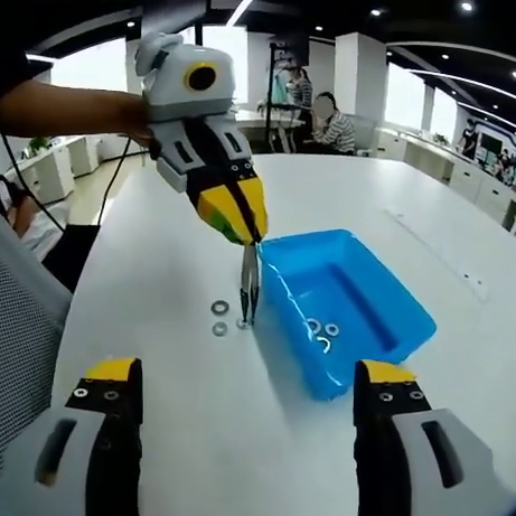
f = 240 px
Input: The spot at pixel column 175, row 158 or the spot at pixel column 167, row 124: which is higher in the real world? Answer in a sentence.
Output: The spot at pixel column 167, row 124 is higher.
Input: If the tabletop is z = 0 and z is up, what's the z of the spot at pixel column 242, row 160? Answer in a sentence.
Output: Its height is 14.4cm.
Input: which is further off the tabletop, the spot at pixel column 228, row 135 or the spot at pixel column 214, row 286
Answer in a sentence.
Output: The spot at pixel column 228, row 135 is higher.
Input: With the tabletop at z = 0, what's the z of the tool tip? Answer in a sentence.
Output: The tips are 7.0cm up.
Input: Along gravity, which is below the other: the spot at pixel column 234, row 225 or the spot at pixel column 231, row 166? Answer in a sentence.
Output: It's the spot at pixel column 234, row 225.
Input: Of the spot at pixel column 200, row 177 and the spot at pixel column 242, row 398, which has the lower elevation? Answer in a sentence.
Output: It's the spot at pixel column 242, row 398.
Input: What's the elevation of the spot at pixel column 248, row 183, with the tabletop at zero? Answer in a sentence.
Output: It's 13.2cm up.
